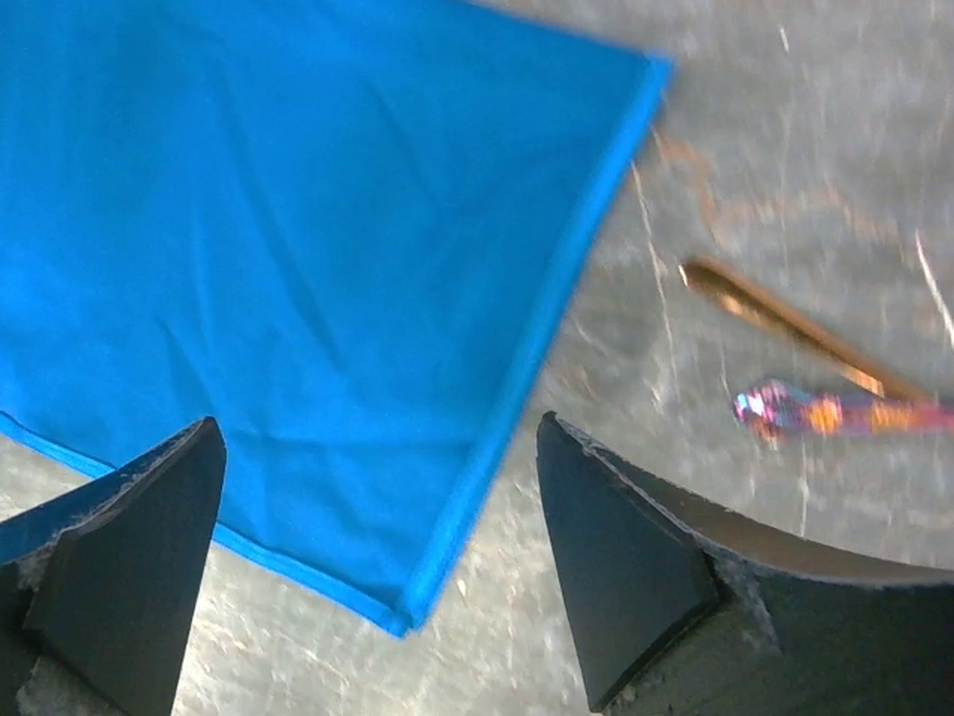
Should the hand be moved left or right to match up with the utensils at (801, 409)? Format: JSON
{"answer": "right"}

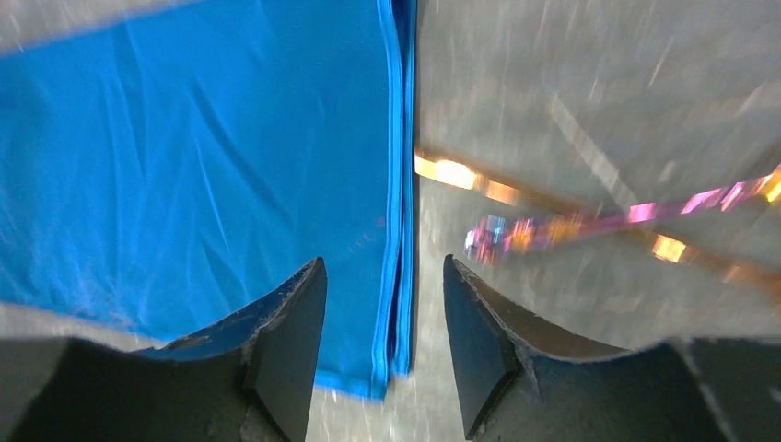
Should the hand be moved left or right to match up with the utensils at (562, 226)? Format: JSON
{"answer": "right"}

